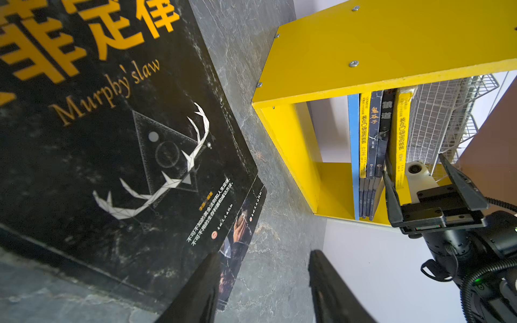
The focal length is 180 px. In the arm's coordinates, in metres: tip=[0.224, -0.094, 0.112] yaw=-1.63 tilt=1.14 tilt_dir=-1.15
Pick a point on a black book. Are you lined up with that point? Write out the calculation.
Black book: pixel (112, 140)
Spot straight below the gripper: (167, 235)
Error right in the picture ≈ -0.031 m
Error up in the picture ≈ 0.060 m
Picture right, in the arm's axes = (cos(yaw), sin(yaw)) = (cos(-1.63), sin(-1.63)) = (-0.059, -0.998)
Picture up, in the arm's axes = (-sin(yaw), cos(yaw)) = (0.998, -0.059)
Move = error right * picture right + error up * picture up = -0.031 * (-0.059, -0.998) + 0.060 * (0.998, -0.059) = (0.062, 0.027) m
Target = tip + move = (0.224, -0.094) + (0.062, 0.027) = (0.286, -0.067) m
Length of the move = sqrt(0.062^2 + 0.027^2) = 0.068 m
Lined up (within 0.02 m)? 0.068 >= 0.02, so no
